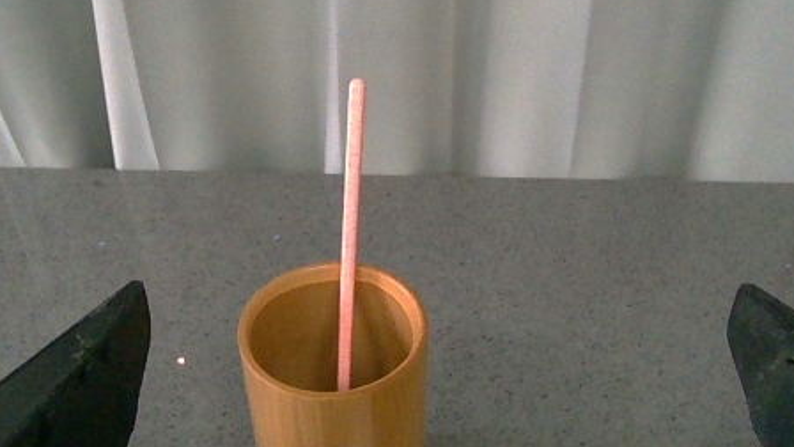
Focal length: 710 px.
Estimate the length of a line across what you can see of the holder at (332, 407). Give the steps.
Physical size: about 7.5 cm
Edge pixels: (252, 411), (424, 411)
Size in the image = 424 - 252 = 172 px
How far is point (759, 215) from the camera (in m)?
0.602
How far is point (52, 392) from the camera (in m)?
0.075
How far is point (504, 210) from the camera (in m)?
0.617
